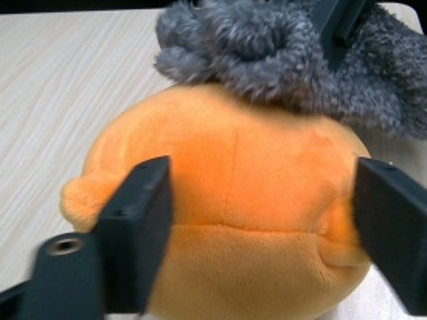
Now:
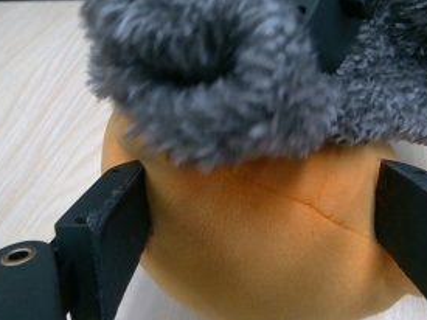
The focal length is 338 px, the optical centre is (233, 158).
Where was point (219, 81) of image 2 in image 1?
moved
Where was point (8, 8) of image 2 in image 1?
[17, 20]
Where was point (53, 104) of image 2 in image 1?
[68, 111]
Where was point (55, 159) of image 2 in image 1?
[74, 163]
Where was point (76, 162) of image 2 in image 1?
hidden
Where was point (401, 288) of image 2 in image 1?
hidden
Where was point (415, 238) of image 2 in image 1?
on the gripper
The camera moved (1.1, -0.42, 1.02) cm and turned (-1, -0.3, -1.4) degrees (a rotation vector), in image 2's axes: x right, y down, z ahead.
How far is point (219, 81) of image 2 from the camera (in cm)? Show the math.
Match in image 1: it moved, so can't triangulate
Depth by eye ≈ 6.3 cm
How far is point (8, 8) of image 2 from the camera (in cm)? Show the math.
Match in image 1: (17, 20)
Lens distortion: small
Without the rotation = (17, 20) rotated by (1, 0.3, 1.4) degrees = (21, 8)
Parallax in x = 21 - 8 = 13 px
Pixels from centre = 21 - 233 = -212 px
Depth = (focal length · move right - pixels from centre · move ahead) / parallax = (338 · 1.1 - (-212) · 1.02) / 13 = (371.8 - (-216.24)) / 13 = 588.04 / 13 = 45.2 cm
